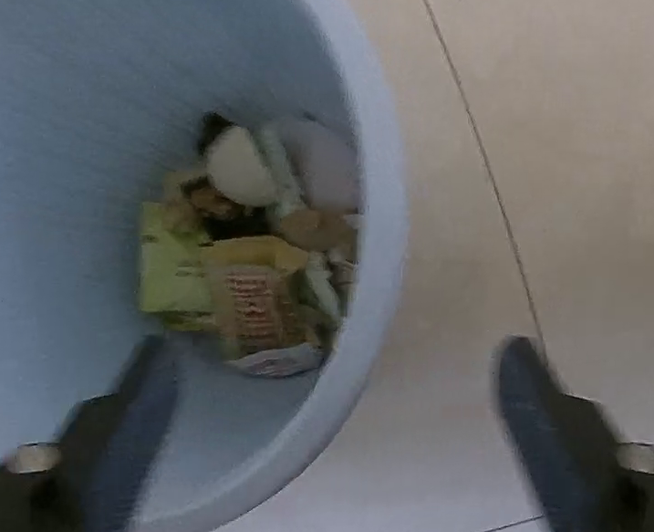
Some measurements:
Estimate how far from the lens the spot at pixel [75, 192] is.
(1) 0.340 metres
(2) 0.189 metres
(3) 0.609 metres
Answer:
(1) 0.340 metres
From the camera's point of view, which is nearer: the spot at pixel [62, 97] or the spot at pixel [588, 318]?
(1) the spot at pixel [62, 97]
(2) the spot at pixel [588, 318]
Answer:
(1) the spot at pixel [62, 97]
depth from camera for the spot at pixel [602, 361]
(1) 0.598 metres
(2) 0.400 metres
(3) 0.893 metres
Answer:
(2) 0.400 metres
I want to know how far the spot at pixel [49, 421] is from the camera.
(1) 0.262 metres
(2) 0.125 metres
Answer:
(1) 0.262 metres
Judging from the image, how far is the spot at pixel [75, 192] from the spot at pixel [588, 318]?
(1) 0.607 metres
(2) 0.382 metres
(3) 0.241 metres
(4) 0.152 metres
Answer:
(2) 0.382 metres
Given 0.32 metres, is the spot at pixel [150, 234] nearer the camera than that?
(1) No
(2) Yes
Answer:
(1) No
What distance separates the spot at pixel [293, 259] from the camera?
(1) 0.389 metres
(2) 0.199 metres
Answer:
(1) 0.389 metres
